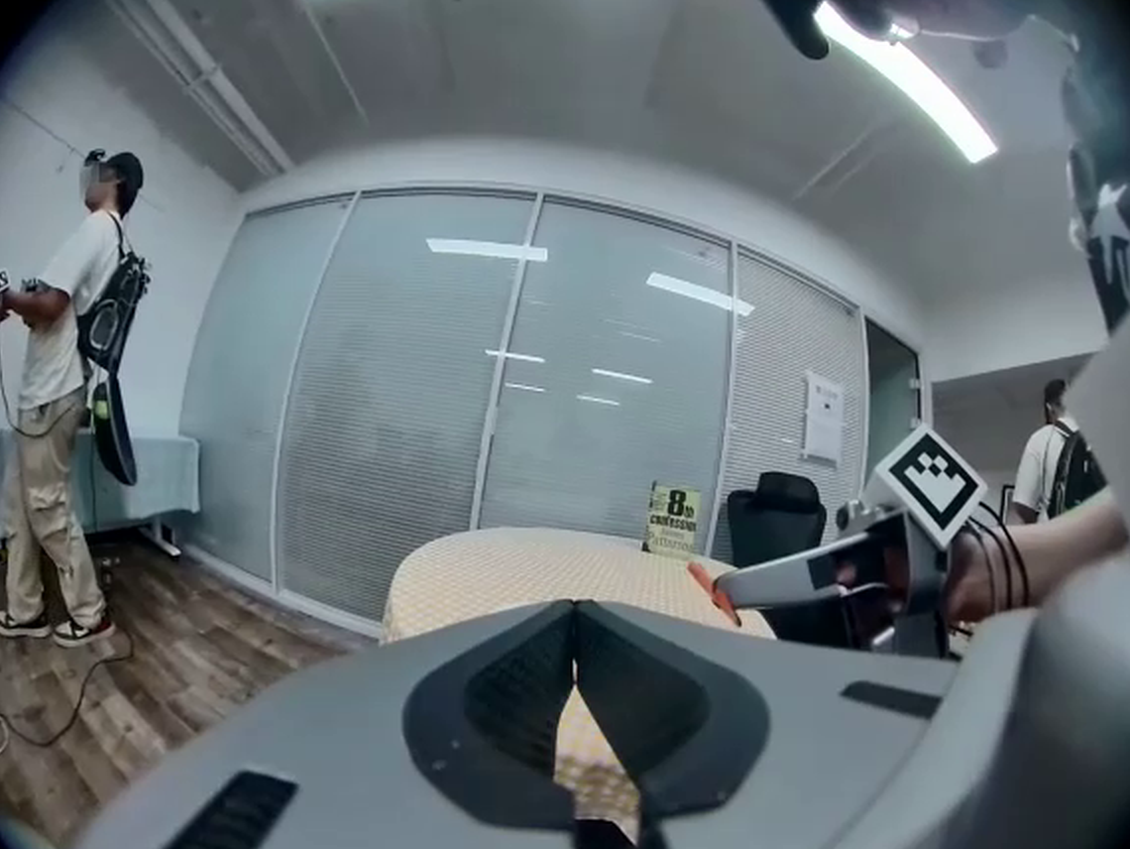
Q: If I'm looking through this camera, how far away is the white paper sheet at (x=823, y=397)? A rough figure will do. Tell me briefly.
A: From the viewpoint of this photo, the white paper sheet at (x=823, y=397) is 1.38 meters away.
